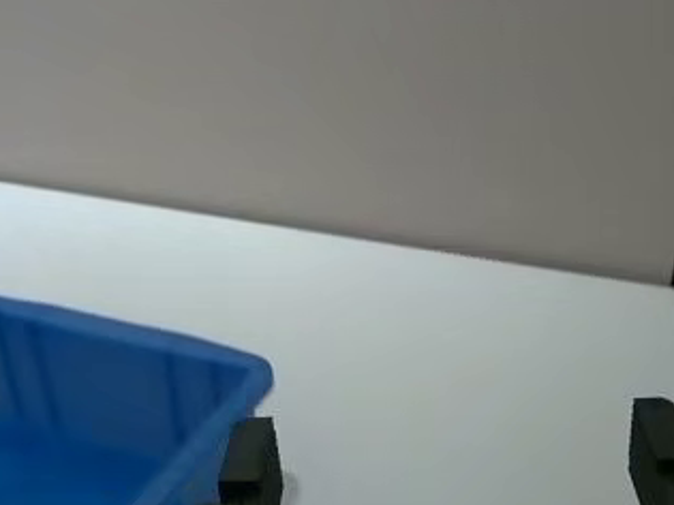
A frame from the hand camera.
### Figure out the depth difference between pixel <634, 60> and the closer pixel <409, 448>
Approximately 3.0 in.

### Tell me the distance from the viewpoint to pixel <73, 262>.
Approximately 24.0 in.

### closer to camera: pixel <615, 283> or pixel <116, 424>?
Pixel <116, 424>.

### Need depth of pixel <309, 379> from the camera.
Approximately 18.9 in.

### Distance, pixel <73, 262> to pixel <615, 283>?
Approximately 14.7 in.

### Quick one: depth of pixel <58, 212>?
Approximately 26.7 in.

